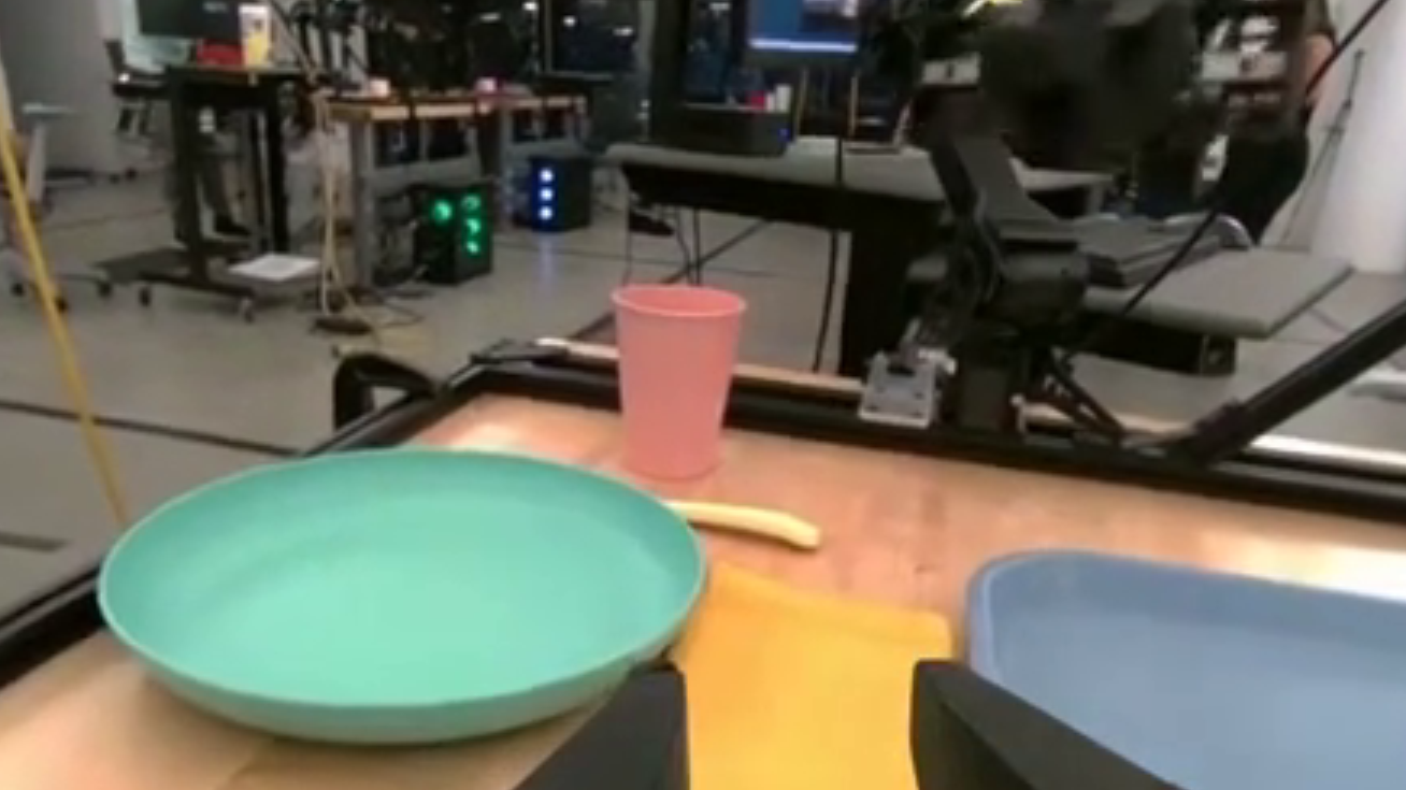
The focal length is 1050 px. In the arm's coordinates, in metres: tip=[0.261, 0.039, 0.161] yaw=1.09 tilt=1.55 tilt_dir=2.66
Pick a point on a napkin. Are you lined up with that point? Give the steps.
Napkin: pixel (817, 778)
Spot straight below the gripper: below the image
Error right in the image ≈ 0.046 m
Error up in the image ≈ 0.211 m
Image right, in the arm's axes = (cos(yaw), sin(yaw)) = (cos(1.09), sin(1.09)) = (0.462, 0.887)
Image up, in the arm's axes = (-sin(yaw), cos(yaw)) = (-0.887, 0.462)
Move = error right × image right + error up × image up = 0.046 × (0.462, 0.887) + 0.211 × (-0.887, 0.462) = (-0.166, 0.138) m
Goal = tip + move = (0.261, 0.039) + (-0.166, 0.138) = (0.095, 0.177) m
Distance to move = √((-0.166)² + 0.138²) = 0.216 m
Lined up (within 0.02 m)? 0.216 ≥ 0.02, so no
